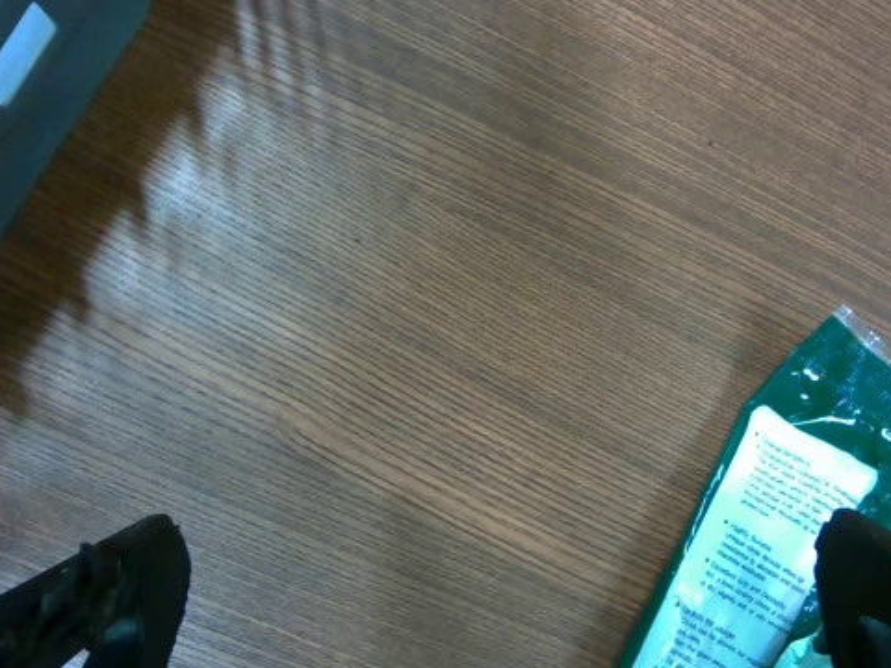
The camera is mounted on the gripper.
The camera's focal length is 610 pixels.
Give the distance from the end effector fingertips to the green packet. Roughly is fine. 19 centimetres
